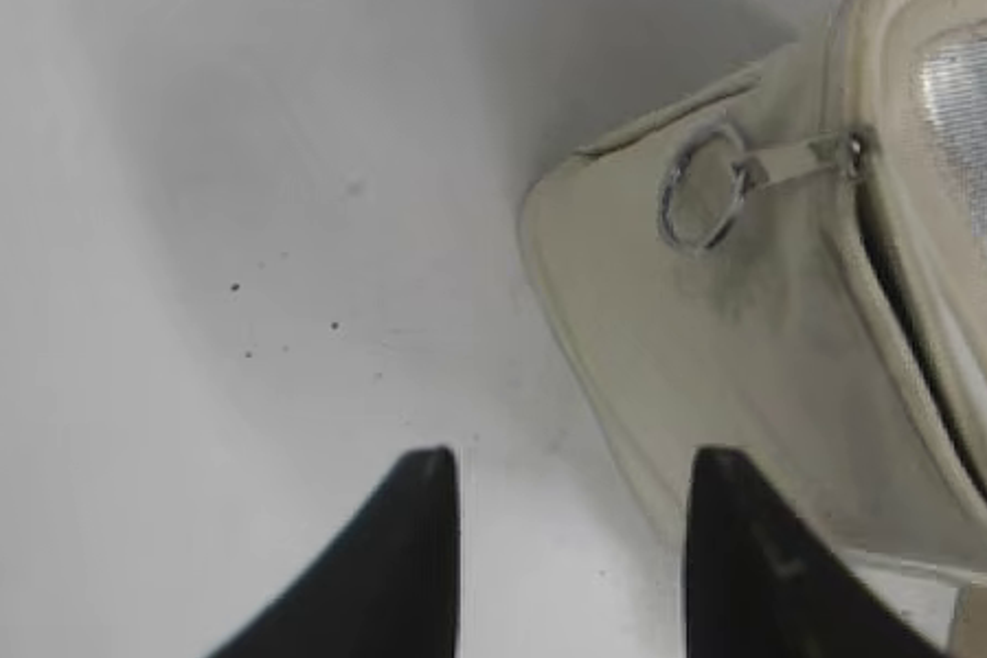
gap fingertips the silver slider at (856,150): 10.6 centimetres.
